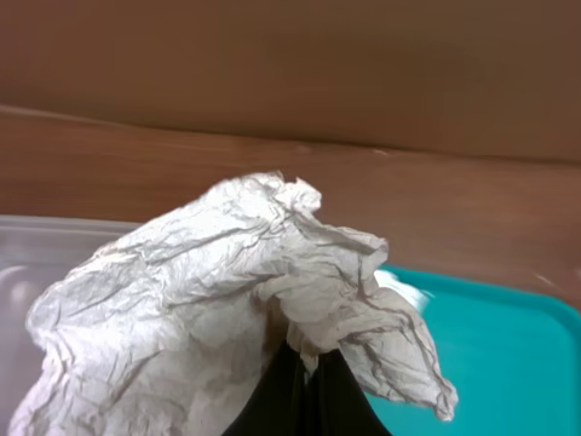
depth from camera for the surface at (10, 252)
[A] 86 cm
[B] 176 cm
[C] 42 cm
Answer: C
Do you think the surface at (364, 42) or the surface at (488, 116) is closer to the camera?
[A] the surface at (488, 116)
[B] the surface at (364, 42)
Answer: B
Give an estimate of the distance between the surface at (10, 252) and the surface at (258, 114).
[A] 62 cm
[B] 30 cm
[C] 268 cm
[D] 129 cm
Answer: B
Estimate the distance from the camera to the surface at (222, 39).
[A] 67 cm
[B] 35 cm
Answer: B
Let me check the distance from the surface at (490, 260) to the surface at (488, 116).
[A] 15 cm
[B] 31 cm
[C] 4 cm
[D] 7 cm
Answer: A
At what distance from the camera does the surface at (490, 260) appear?
[A] 41 cm
[B] 88 cm
[C] 19 cm
Answer: A
